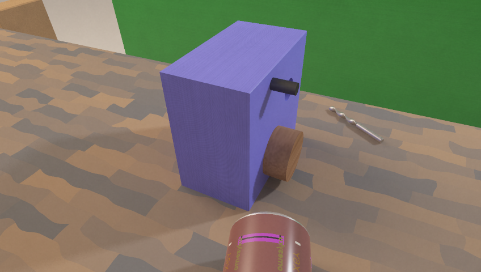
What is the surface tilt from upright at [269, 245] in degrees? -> 89 degrees
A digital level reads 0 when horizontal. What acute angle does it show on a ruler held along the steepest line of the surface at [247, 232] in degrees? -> 31 degrees
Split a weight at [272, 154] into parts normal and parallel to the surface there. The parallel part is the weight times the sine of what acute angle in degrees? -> 56 degrees
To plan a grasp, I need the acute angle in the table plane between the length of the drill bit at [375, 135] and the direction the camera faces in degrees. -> 30 degrees
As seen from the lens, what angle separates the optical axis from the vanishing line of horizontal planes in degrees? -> 38 degrees
